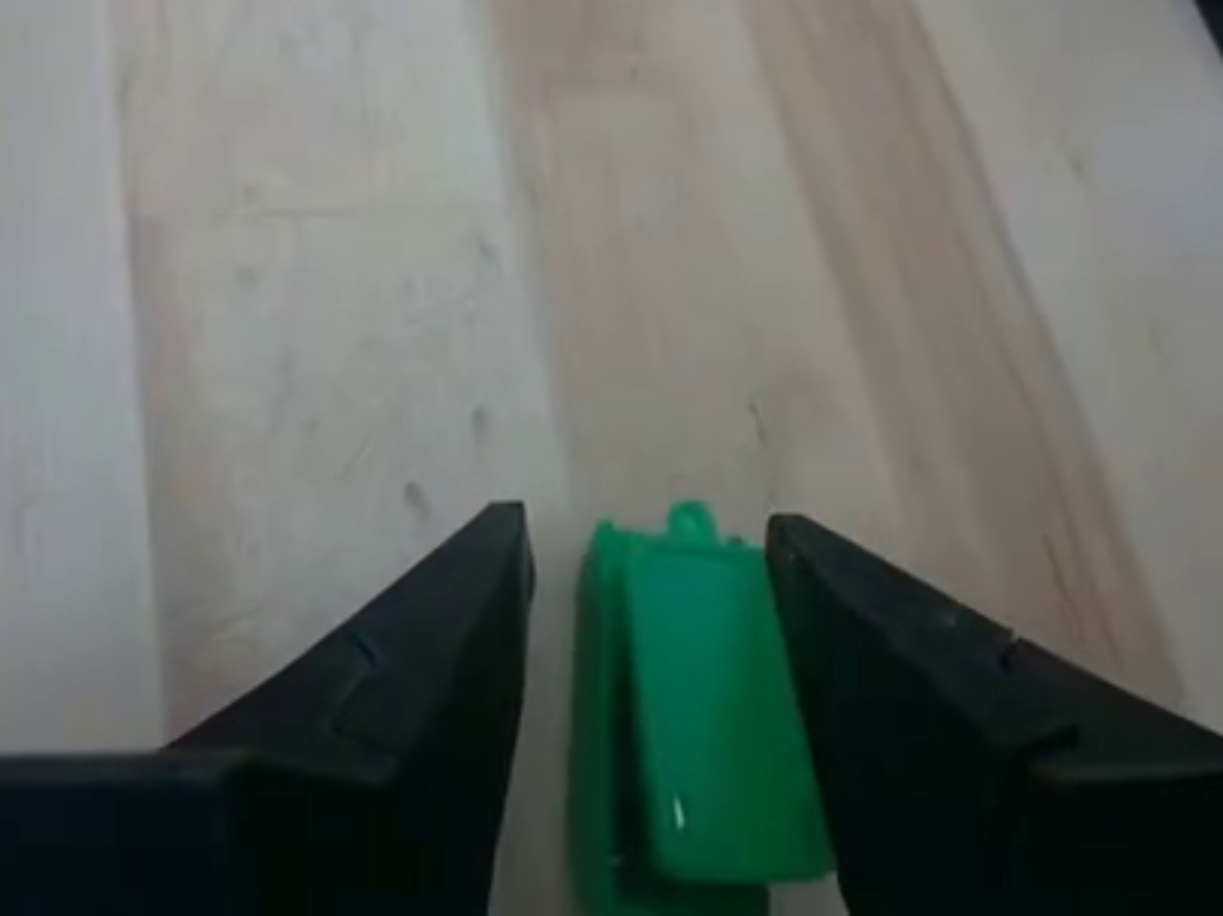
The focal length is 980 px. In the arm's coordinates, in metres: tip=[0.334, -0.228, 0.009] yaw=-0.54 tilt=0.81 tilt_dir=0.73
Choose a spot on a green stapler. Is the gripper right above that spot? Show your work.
Green stapler: pixel (694, 715)
Where the gripper would land: (647, 554)
Offset right in the image ≈ -0.002 m
Offset up in the image ≈ -0.019 m
Image right, in the arm's axes = (cos(yaw), sin(yaw)) = (cos(-0.54), sin(-0.54)) = (0.858, -0.514)
Image up, in the arm's axes = (-sin(yaw), cos(yaw)) = (0.514, 0.858)
Move = offset right · image right + offset up · image up = -0.002 · (0.858, -0.514) + (-0.019) · (0.514, 0.858) = (-0.011, -0.015) m
Target = tip + move = (0.334, -0.228) + (-0.011, -0.015) = (0.323, -0.243) m
Length of the move = √((-0.011)² + (-0.015)²) = 0.019 m
Lined up (within 0.02 m)? 0.019 < 0.02, so yes
